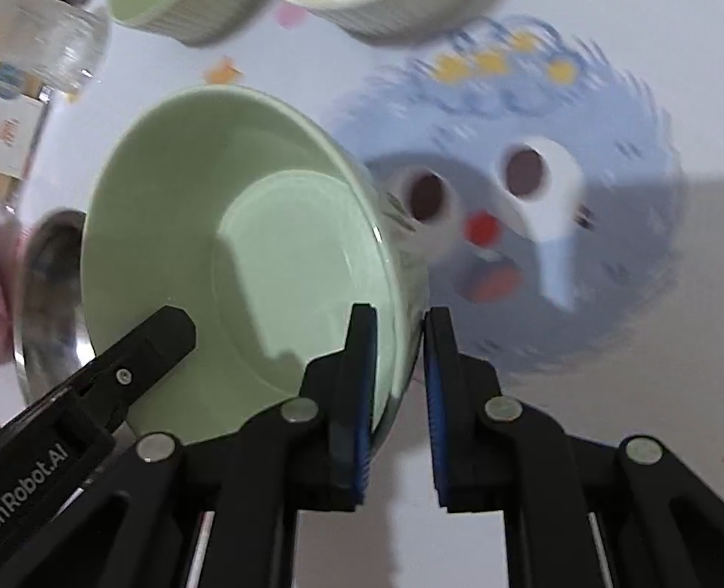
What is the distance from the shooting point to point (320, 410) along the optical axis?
0.279ft

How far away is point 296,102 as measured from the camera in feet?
0.768

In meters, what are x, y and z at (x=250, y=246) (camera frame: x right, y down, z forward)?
(-0.041, -0.016, 0.167)

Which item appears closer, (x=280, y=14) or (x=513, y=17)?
(x=513, y=17)

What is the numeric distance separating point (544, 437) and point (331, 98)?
0.203 m

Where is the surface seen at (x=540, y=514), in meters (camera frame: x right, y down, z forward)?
(0.024, 0.033, 0.057)

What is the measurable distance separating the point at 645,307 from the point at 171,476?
0.178 m

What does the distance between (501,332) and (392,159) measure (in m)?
0.094

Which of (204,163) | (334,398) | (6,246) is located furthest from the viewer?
(6,246)

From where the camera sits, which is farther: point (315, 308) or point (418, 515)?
point (418, 515)

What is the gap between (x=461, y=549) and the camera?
20.6 centimetres

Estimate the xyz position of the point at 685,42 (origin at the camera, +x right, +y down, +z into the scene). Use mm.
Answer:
(145, -105, 147)

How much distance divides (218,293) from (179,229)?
1.17 inches

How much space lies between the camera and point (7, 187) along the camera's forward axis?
0.378m

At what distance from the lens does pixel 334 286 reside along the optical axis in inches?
6.14

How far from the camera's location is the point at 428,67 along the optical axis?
20.1 cm

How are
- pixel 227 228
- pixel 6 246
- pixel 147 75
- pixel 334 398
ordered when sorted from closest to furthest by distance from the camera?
1. pixel 334 398
2. pixel 227 228
3. pixel 147 75
4. pixel 6 246

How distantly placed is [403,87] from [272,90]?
0.265 ft

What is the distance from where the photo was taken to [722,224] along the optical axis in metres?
0.149

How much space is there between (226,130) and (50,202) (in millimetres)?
338

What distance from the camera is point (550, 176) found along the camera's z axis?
0.593 feet

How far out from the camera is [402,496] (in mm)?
218
